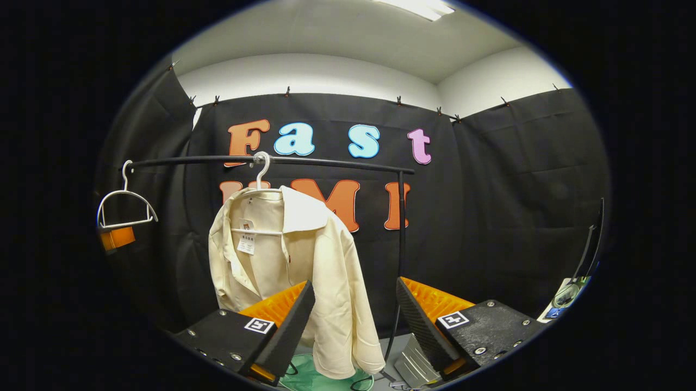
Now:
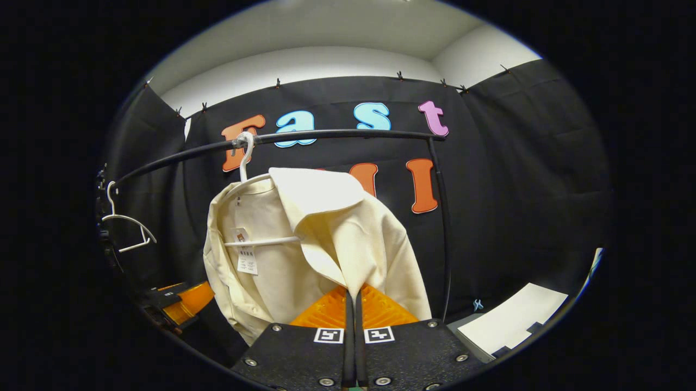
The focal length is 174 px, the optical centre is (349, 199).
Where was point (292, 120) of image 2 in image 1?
[294, 131]
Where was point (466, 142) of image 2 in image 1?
[445, 171]
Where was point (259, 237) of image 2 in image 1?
[262, 228]
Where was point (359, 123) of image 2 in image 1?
[351, 143]
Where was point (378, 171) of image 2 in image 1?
[360, 189]
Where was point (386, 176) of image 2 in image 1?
[366, 194]
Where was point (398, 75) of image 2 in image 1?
[397, 99]
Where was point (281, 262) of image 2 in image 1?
[276, 248]
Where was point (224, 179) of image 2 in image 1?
[223, 172]
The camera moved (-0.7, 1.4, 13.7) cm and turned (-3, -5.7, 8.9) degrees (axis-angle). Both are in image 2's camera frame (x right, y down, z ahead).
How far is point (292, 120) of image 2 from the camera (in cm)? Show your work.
Match in image 1: (294, 131)
Lens distortion: too large to triangulate
Depth by eye ≈ 82.5 cm
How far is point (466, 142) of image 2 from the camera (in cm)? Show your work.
Match in image 1: (445, 171)
Lens distortion: too large to triangulate
Depth by eye ≈ 88.9 cm
